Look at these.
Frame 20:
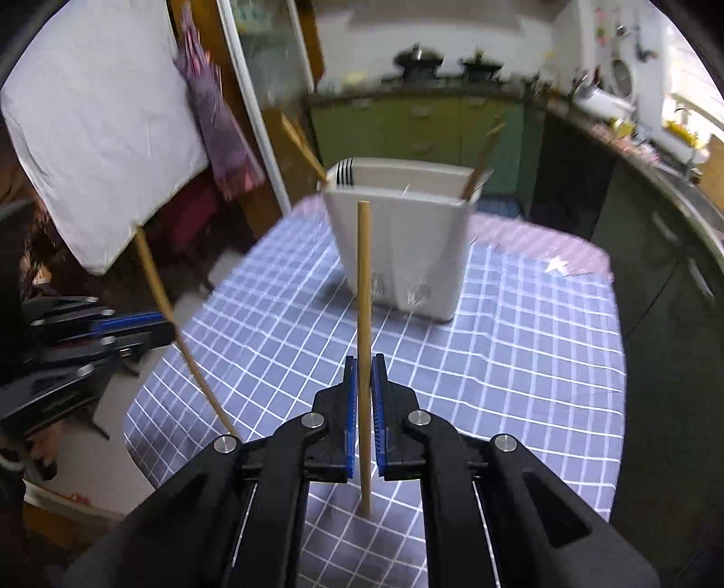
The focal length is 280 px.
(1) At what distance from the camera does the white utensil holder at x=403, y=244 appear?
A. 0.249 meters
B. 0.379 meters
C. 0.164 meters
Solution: A. 0.249 meters
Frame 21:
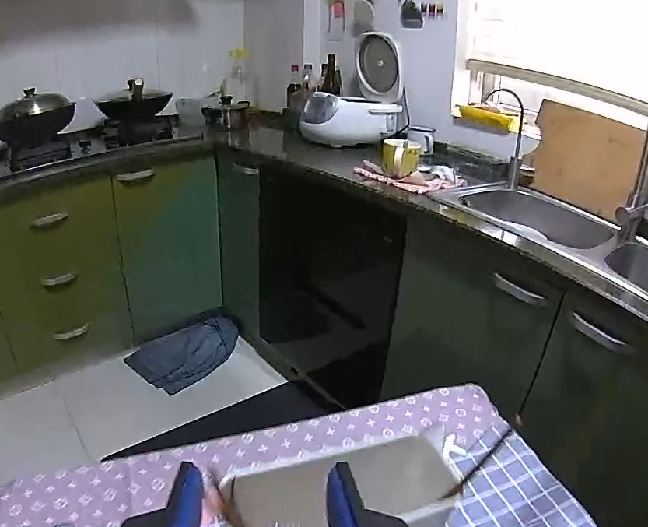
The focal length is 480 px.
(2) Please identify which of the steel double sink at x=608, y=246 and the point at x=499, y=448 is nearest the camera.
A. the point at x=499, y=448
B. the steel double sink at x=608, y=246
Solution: A. the point at x=499, y=448
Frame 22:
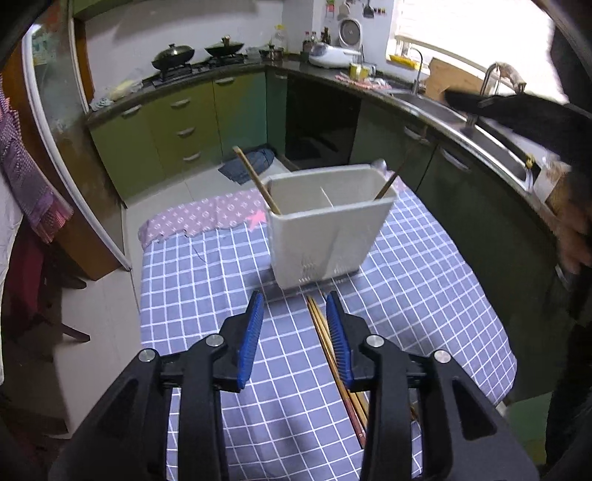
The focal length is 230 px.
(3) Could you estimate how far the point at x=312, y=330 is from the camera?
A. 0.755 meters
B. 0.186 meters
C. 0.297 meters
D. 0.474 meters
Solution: C. 0.297 meters
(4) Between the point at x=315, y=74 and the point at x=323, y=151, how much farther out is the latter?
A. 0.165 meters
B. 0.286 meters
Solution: B. 0.286 meters
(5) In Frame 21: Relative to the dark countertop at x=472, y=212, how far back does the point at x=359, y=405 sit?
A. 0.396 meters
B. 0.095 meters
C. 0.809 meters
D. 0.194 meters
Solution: A. 0.396 meters
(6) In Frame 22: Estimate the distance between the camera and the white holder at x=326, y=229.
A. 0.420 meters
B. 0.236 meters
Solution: B. 0.236 meters
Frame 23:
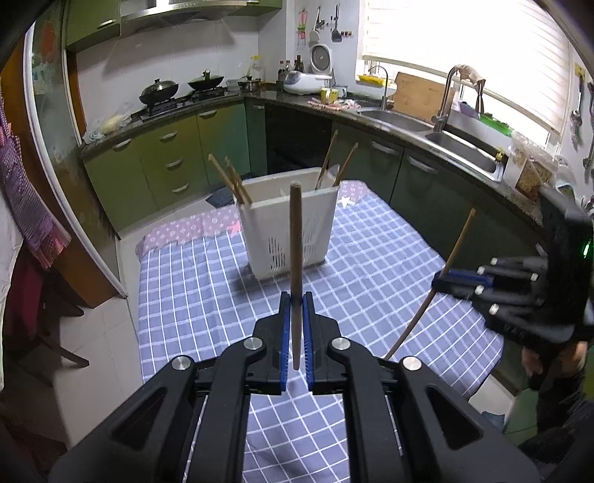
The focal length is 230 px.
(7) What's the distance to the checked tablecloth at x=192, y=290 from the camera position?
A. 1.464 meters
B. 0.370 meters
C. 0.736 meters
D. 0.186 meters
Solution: B. 0.370 meters
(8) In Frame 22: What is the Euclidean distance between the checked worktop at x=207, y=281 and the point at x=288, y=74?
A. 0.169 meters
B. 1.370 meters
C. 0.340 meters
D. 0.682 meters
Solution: B. 1.370 meters
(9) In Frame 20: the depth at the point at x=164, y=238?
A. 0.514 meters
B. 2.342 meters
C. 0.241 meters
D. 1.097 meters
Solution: D. 1.097 meters
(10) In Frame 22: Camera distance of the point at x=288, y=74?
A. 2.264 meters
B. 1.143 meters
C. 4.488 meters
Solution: B. 1.143 meters
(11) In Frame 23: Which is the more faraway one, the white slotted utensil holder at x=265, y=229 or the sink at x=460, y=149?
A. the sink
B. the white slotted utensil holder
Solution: A. the sink
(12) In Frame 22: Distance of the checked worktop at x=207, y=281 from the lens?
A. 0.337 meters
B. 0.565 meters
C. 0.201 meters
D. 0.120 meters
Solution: A. 0.337 meters
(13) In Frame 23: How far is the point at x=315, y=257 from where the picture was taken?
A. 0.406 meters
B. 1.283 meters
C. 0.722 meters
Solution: A. 0.406 meters
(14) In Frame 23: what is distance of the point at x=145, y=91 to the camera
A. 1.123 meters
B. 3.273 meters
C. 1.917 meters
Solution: A. 1.123 meters
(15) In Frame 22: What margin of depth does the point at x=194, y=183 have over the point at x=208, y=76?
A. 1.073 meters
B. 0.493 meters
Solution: B. 0.493 meters
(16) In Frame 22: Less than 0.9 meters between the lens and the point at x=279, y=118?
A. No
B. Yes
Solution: A. No
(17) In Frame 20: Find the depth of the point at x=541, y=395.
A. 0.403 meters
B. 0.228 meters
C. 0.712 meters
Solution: B. 0.228 meters
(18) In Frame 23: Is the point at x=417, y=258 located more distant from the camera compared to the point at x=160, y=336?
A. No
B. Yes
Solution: B. Yes
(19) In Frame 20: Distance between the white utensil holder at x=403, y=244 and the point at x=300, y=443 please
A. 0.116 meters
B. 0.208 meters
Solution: B. 0.208 meters
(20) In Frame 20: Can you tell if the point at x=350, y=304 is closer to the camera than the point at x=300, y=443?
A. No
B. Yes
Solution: A. No
